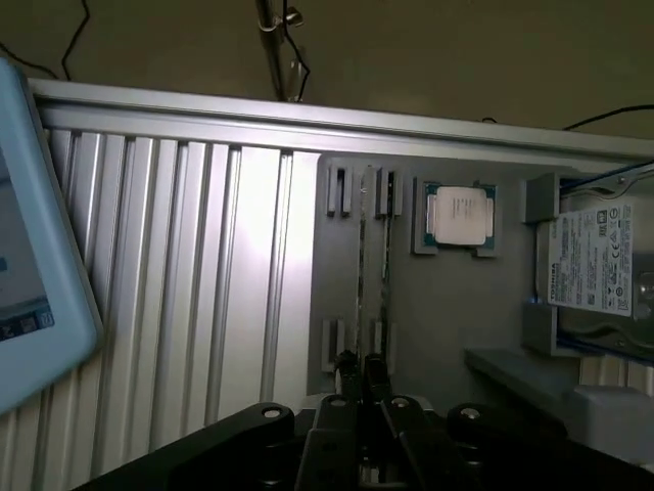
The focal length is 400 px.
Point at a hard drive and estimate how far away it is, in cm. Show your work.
Position in the image: (594, 251)
Opposite edges: (594, 177), (594, 349)
Apparent size = 349 - 177 = 172 px
True size ~ 10.5 cm
Depth = focal length * true size / apparent size = 400 * 10.5 / 172 = 24.4 cm
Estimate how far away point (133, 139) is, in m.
0.307
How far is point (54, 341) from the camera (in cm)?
25.8
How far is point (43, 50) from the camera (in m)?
1.136
